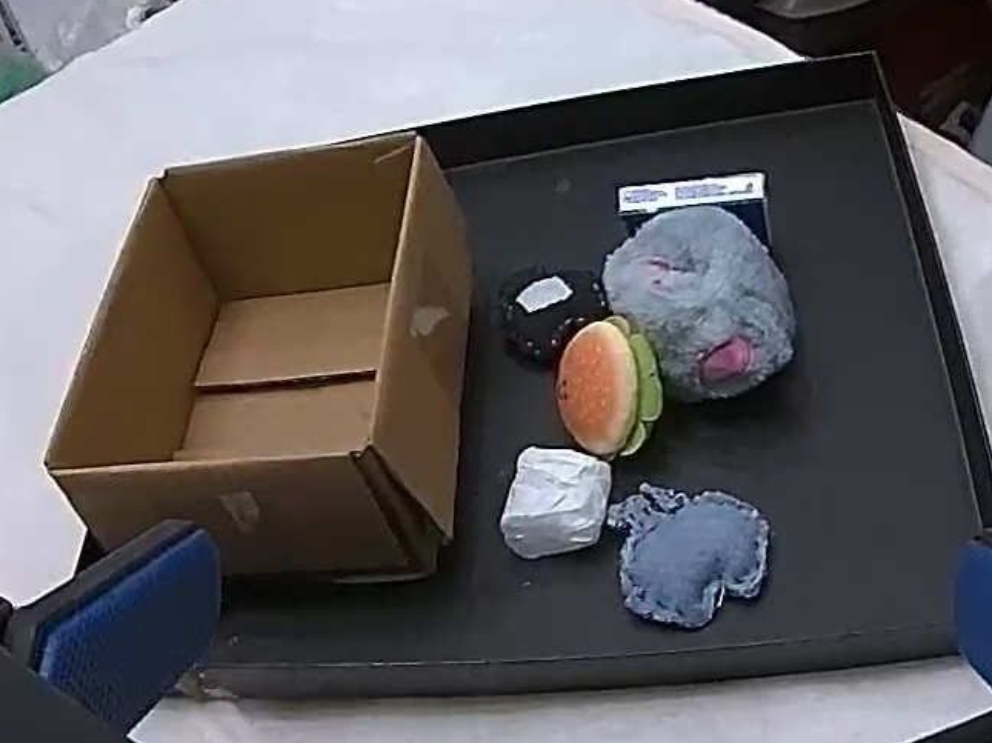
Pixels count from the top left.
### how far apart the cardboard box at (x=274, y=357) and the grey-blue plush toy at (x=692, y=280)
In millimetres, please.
232 mm

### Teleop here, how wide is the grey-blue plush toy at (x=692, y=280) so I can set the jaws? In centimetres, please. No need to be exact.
7 cm

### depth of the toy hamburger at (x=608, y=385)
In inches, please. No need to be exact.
20 in

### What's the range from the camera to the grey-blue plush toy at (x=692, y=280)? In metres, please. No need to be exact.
0.50 m

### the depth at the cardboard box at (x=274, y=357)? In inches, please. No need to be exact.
23 in

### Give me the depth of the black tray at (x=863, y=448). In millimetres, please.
493 mm

